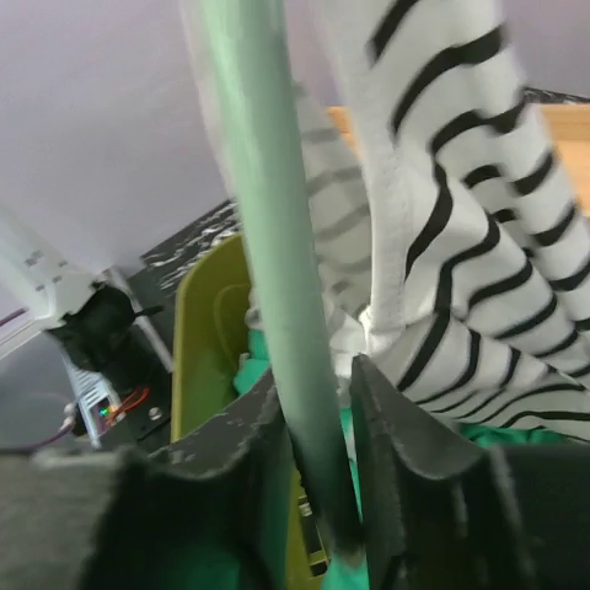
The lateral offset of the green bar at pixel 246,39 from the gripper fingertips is 1.0 centimeters left.
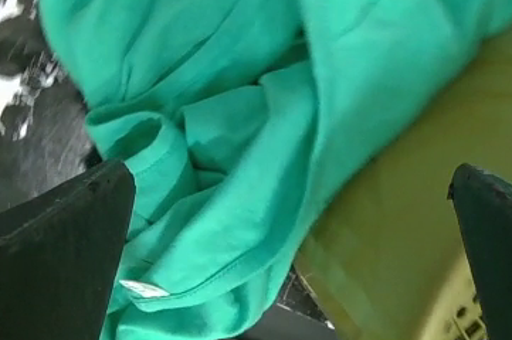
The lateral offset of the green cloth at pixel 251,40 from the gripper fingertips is 2.2 centimeters left.
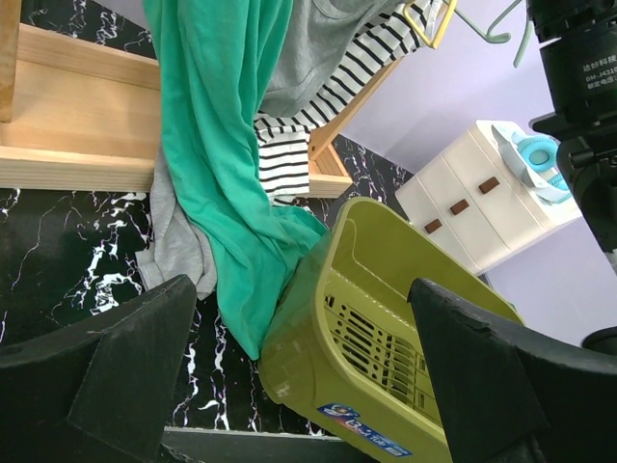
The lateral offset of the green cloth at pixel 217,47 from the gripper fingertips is 9.2 centimeters left.
